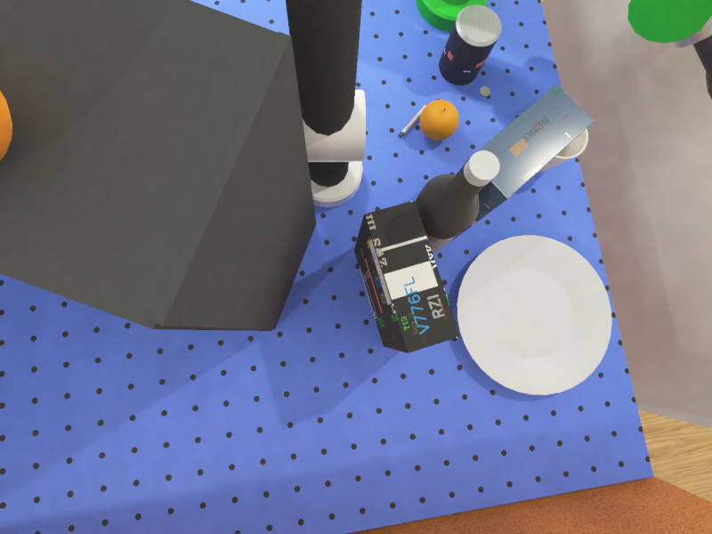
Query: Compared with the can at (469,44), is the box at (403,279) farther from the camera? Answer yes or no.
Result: no
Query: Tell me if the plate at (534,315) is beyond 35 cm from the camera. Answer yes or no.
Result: yes
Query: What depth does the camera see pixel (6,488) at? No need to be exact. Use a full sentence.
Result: Pixel (6,488) is at a depth of 58 cm.
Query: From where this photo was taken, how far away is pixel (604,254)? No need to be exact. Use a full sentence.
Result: In this image, the depth of pixel (604,254) is roughly 109 cm.
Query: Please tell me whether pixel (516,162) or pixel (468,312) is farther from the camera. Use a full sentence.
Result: For pixel (516,162) versus pixel (468,312), the deeper object is pixel (468,312).
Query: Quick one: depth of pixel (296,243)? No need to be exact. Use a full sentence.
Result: The camera sees pixel (296,243) at a depth of 55 cm.
